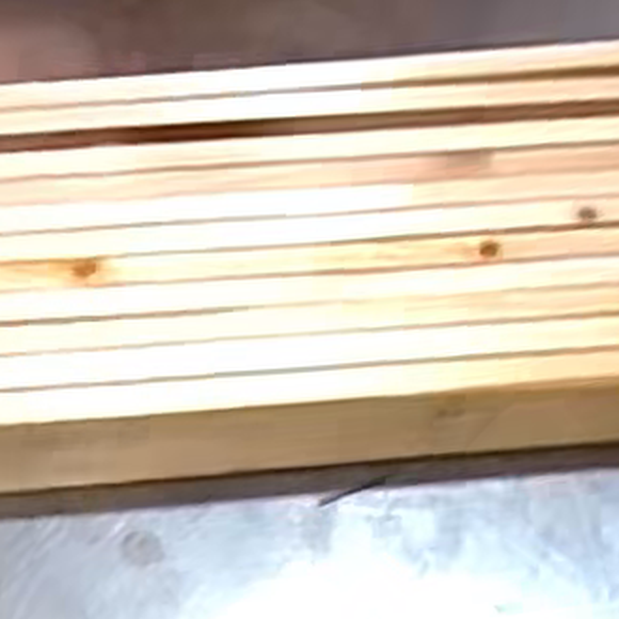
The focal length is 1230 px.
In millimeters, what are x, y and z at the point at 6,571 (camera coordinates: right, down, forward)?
(-124, 107, 494)

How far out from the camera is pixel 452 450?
1.761ft

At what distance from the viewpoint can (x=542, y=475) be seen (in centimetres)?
54.0

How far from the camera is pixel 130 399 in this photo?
1.579 feet

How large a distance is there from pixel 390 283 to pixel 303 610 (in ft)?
0.466

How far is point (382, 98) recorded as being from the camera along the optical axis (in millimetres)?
579

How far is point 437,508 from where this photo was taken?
1.732ft

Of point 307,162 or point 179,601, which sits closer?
point 179,601

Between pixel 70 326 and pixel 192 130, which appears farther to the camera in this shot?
pixel 192 130

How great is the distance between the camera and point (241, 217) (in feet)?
1.762

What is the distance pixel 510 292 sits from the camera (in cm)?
52.5

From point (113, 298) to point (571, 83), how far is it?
24.3cm

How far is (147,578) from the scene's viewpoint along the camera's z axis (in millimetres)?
499

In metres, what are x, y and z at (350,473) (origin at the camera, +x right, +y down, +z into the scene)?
(0.018, 0.072, 0.539)

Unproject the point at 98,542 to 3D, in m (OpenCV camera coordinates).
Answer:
(-0.088, 0.097, 0.505)

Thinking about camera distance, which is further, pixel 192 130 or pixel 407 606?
pixel 192 130

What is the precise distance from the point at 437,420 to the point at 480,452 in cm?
4.3

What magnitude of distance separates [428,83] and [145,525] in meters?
0.242

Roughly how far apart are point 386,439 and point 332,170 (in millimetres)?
123

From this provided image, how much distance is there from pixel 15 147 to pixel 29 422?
140 millimetres

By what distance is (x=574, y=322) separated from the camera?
1.700ft
